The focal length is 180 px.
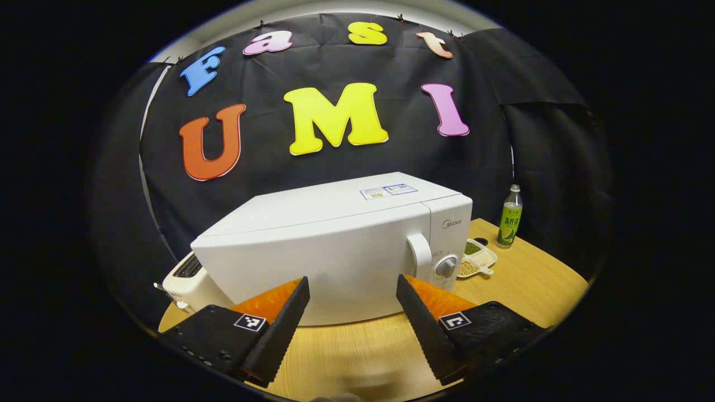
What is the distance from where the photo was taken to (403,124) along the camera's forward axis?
1.837 ft

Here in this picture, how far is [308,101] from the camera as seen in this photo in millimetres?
489

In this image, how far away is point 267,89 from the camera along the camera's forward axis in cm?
44.0

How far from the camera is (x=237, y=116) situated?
0.435 m

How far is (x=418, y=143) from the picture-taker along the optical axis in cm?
57.9

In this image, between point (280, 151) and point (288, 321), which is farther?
point (280, 151)

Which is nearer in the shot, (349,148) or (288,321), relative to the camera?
(288,321)

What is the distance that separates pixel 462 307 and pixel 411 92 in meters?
0.736

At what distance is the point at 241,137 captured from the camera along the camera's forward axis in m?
0.459

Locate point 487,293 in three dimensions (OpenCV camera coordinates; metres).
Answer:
(0.277, 0.217, 0.252)

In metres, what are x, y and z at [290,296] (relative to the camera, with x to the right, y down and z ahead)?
(-0.047, 0.076, 0.107)

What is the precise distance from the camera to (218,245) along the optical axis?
0.162 m

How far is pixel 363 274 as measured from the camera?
0.204 meters

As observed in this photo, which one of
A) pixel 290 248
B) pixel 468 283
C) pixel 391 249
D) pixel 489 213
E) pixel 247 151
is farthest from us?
pixel 489 213

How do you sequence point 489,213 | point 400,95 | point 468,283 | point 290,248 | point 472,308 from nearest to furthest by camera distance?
point 472,308
point 290,248
point 468,283
point 400,95
point 489,213

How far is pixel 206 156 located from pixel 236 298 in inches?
21.26

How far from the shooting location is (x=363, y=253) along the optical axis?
19.2 centimetres

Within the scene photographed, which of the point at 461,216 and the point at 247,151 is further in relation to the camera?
the point at 247,151

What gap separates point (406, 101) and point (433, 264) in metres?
0.623

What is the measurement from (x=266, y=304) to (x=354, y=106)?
2.055 feet

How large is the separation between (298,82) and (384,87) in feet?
1.021

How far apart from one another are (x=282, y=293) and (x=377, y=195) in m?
0.199

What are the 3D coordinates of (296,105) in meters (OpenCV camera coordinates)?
(-0.195, -0.367, 0.484)
